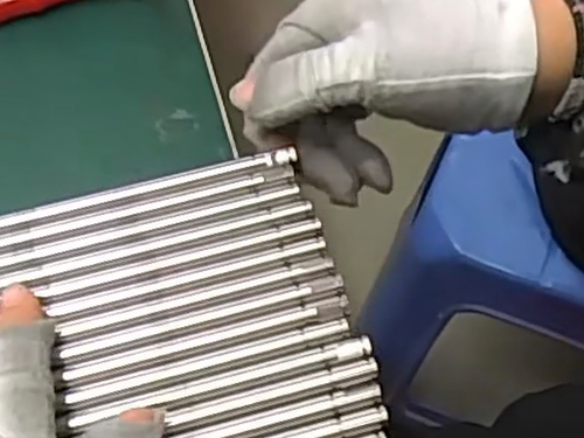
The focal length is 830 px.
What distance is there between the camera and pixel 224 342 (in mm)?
272

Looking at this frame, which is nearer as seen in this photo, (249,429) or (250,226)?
(249,429)

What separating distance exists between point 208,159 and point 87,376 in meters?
0.10

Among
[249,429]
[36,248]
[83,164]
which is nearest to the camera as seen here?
[249,429]

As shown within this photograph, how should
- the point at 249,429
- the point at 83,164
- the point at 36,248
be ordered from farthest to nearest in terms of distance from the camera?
the point at 83,164 → the point at 36,248 → the point at 249,429

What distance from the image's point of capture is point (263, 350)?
27.1 centimetres

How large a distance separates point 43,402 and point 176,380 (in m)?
0.04

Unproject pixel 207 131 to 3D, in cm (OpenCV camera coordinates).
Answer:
(-3.3, -3.4, 32.3)

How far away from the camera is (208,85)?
0.34 metres

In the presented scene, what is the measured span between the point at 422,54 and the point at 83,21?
147 mm

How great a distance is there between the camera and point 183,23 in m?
0.35

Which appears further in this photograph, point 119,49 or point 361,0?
point 119,49

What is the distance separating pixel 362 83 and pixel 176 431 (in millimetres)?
133

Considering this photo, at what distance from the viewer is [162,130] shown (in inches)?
12.75

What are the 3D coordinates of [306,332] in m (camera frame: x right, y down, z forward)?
(0.005, 0.038, 0.274)

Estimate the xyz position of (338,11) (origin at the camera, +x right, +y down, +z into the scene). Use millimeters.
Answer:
(16, -76, 309)

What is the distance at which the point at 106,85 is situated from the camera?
334 mm

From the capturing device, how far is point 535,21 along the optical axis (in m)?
0.30

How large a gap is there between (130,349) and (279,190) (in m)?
0.08

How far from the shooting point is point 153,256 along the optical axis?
0.946 ft

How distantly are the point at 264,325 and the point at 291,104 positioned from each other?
8.0 centimetres

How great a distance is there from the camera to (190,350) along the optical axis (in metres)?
0.27

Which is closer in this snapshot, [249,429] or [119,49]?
[249,429]
